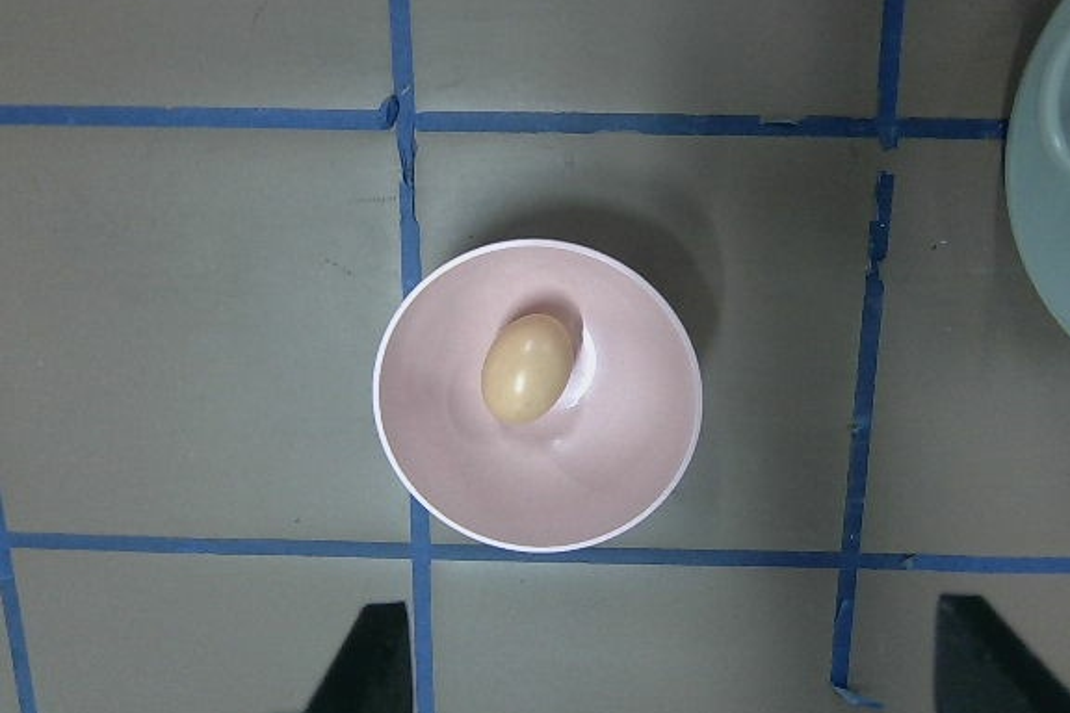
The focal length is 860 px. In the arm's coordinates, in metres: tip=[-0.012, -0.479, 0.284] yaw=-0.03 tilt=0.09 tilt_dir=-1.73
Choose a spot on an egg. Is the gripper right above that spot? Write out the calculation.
Egg: at (530, 357)
Spot straight below the gripper: (634, 321)
Offset right in the image ≈ -0.052 m
Offset up in the image ≈ -0.016 m
Image right, in the arm's axes = (cos(yaw), sin(yaw)) = (cos(-0.03), sin(-0.03)) = (1.000, -0.030)
Image up, in the arm's axes = (-sin(yaw), cos(yaw)) = (0.030, 1.000)
Move = offset right × image right + offset up × image up = -0.052 × (1.000, -0.030) + (-0.016) × (0.030, 1.000) = (-0.052, -0.014) m
Target = tip + move = (-0.012, -0.479) + (-0.052, -0.014) = (-0.064, -0.493) m
Distance to move = √((-0.052)² + (-0.014)²) = 0.054 m
Lined up (within 0.02 m)? 0.054 ≥ 0.02, so no
